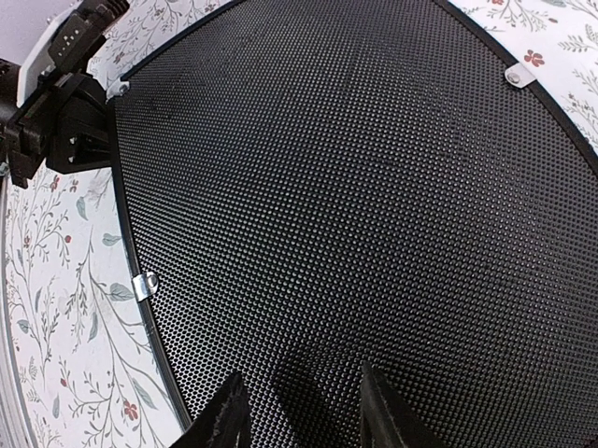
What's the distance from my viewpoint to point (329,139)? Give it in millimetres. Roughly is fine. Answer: 122 millimetres
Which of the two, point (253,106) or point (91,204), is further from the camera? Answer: Point (91,204)
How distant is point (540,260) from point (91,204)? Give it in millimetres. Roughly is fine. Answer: 311 millimetres
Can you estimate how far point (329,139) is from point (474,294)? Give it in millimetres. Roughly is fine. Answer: 78 millimetres
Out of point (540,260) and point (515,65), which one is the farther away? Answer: Point (515,65)
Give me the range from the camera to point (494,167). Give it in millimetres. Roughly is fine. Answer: 101 millimetres
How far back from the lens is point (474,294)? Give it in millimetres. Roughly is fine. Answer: 91 millimetres
